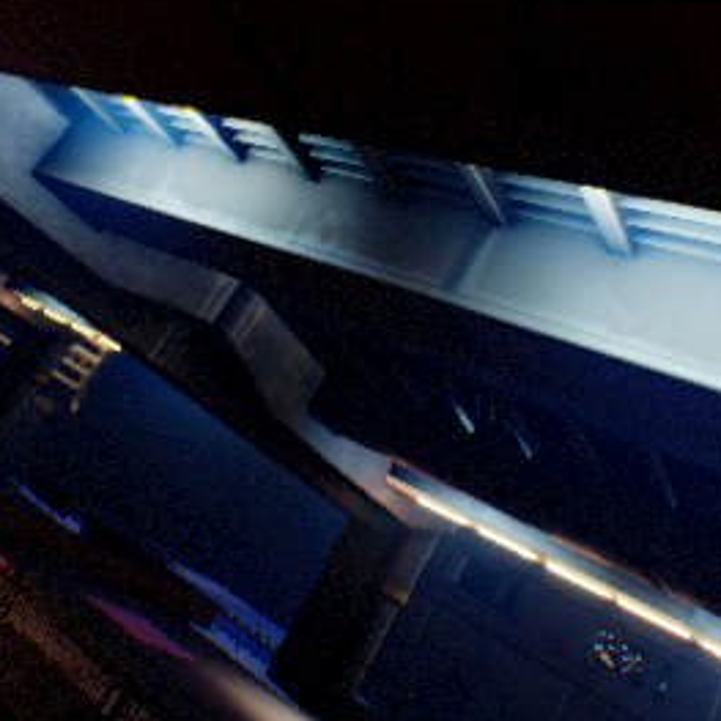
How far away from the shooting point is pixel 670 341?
9.58 metres

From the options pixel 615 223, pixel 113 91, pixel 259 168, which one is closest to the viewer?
pixel 615 223

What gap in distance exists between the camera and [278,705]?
29588mm

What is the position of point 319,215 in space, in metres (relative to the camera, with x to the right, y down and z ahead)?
(-0.61, -2.28, 13.06)

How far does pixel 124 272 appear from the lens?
19.9m

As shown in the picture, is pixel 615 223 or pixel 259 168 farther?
pixel 259 168

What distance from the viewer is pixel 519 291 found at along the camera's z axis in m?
10.8

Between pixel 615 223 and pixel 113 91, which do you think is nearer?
pixel 615 223

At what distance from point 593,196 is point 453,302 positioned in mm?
2478

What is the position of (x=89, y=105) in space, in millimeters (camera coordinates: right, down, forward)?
(-5077, -4868, 16035)

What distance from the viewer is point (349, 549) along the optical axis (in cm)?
3483

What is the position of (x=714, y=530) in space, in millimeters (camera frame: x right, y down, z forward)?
(7622, 3459, 19434)

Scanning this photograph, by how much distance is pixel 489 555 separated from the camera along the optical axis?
1745 inches

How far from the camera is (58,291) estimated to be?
2048cm

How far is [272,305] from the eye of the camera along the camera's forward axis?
2401 centimetres

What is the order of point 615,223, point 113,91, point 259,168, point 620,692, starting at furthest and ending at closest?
1. point 620,692
2. point 259,168
3. point 113,91
4. point 615,223

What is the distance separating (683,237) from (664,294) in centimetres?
69

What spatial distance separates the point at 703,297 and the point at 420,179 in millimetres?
4168

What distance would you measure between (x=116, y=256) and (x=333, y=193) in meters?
8.18

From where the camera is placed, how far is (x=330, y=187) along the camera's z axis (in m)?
13.2

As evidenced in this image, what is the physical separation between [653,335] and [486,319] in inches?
84.1

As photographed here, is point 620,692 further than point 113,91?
Yes

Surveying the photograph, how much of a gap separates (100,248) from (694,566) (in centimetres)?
1448
